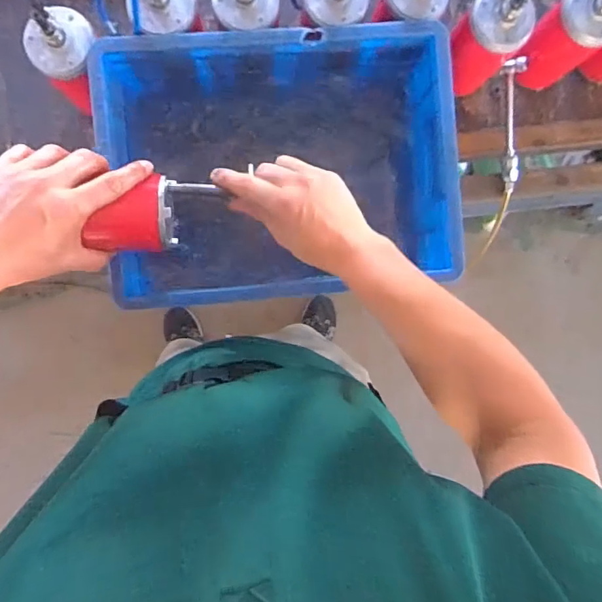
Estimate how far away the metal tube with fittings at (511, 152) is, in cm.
66.0
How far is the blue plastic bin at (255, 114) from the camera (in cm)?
55.8
